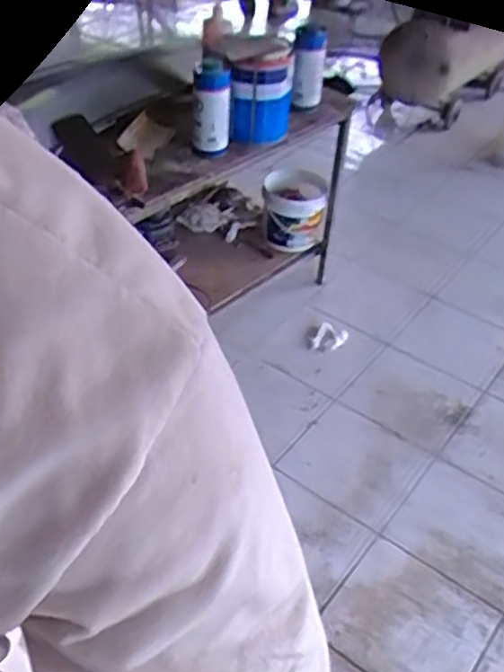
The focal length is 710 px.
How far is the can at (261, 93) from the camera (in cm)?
165.3
